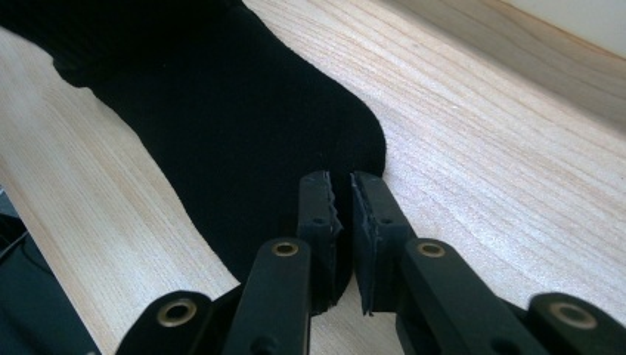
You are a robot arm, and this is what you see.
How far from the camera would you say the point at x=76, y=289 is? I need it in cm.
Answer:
15.1 cm.
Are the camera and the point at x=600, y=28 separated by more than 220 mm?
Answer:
Nope.
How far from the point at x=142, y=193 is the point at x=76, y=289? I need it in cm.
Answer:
5.5 cm.
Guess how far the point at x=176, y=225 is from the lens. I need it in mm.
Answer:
145 mm.
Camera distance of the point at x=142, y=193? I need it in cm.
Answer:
15.4 cm.
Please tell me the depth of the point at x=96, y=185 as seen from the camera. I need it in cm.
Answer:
16.3 cm.
